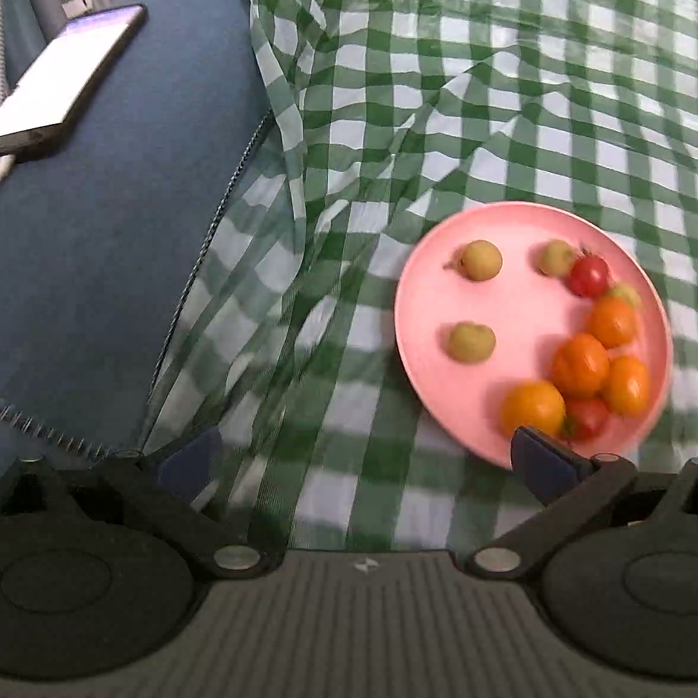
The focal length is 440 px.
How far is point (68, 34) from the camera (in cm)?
22.0
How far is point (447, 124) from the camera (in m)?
0.384
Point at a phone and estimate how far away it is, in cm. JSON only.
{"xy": [38, 114], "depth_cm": 18.0}
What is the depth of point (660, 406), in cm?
24.1
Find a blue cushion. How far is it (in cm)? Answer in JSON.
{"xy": [54, 327], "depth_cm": 17.2}
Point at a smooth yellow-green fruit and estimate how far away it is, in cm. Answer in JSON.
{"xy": [472, 340], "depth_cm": 27.4}
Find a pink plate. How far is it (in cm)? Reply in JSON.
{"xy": [528, 308], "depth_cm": 29.8}
